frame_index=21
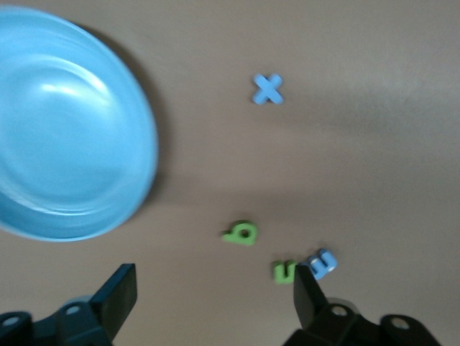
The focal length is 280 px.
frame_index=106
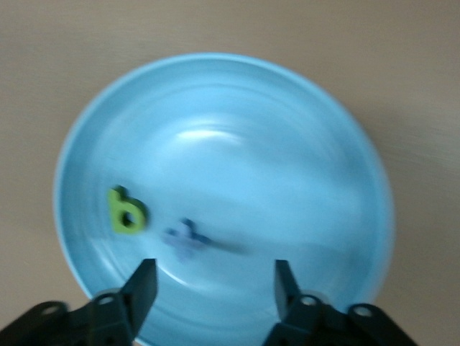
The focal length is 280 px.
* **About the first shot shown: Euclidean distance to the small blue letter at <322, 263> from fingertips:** 174 mm
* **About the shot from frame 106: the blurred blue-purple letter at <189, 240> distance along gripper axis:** 28 mm
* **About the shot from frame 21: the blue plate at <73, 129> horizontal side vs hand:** left
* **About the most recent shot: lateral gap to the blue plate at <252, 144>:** right by 22 mm
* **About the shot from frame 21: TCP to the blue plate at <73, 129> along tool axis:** 98 mm
